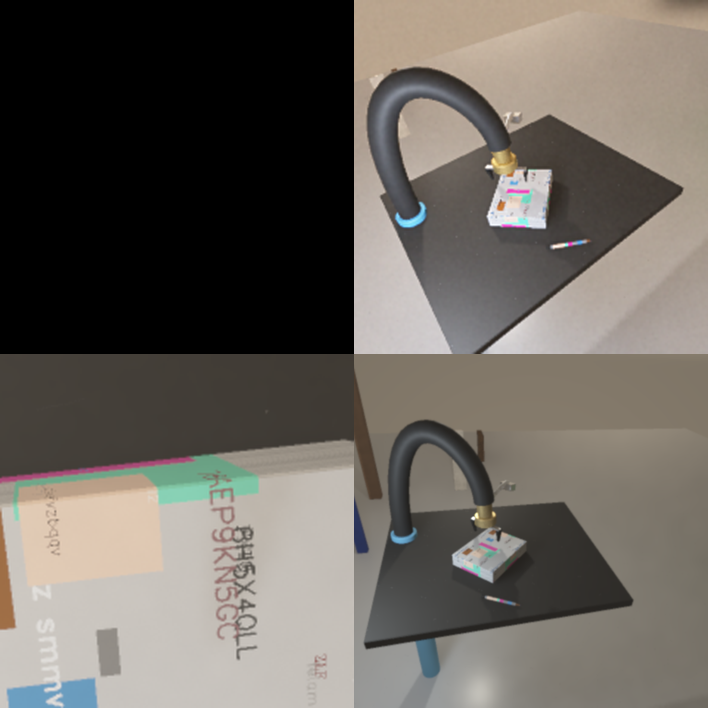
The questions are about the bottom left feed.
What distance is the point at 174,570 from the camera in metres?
0.17

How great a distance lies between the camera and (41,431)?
0.630ft

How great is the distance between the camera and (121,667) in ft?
0.58

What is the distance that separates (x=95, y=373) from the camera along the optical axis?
0.19 m

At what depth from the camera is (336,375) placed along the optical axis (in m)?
0.21
